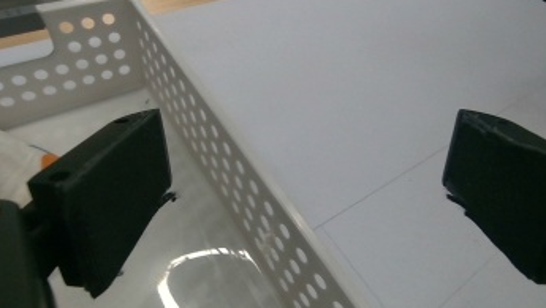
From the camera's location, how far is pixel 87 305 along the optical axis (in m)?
0.206

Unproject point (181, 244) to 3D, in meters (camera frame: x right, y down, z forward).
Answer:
(-0.062, 0.062, 0.235)

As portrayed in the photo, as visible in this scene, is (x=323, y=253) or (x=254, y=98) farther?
(x=254, y=98)

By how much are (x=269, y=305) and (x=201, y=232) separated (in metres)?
0.068

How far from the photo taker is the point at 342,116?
0.328m

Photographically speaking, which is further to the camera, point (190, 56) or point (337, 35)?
point (337, 35)

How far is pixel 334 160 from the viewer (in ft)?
0.969

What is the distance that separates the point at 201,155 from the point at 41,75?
138mm

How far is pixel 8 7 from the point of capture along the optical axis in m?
1.469

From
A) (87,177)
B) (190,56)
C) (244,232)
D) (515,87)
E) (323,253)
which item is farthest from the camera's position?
(515,87)

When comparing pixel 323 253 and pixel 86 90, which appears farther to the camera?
pixel 86 90

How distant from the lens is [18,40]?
1.071 feet

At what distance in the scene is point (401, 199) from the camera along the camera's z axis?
27.9 centimetres

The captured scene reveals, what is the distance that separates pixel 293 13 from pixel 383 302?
0.339 meters

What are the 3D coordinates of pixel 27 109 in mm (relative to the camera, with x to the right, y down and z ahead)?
(-194, -35, 276)

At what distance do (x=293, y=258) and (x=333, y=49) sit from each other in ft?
0.910

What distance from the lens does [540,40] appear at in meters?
0.456

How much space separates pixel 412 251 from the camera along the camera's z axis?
9.97 inches

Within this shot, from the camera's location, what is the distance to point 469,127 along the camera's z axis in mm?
86

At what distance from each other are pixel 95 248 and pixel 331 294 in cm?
11.5

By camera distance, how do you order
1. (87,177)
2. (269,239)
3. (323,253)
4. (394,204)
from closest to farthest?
(87,177) → (323,253) → (269,239) → (394,204)

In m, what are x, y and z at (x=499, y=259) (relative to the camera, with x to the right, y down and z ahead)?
(0.175, 0.082, 0.257)

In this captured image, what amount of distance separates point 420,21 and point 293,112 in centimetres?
25.0
